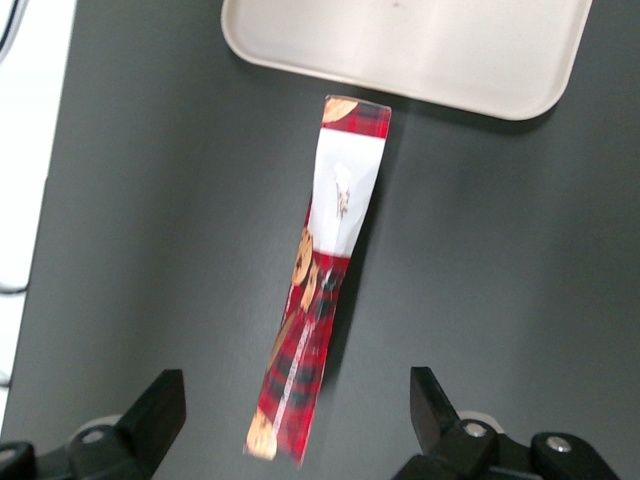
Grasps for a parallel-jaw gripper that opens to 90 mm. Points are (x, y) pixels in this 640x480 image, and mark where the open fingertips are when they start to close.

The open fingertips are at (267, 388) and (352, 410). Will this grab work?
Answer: No

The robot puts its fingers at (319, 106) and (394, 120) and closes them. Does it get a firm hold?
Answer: No

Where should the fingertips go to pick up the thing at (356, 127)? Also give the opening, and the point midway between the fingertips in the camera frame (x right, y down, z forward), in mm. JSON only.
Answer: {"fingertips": [[280, 272], [357, 292]], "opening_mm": 52, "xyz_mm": [-3, 25, 255]}

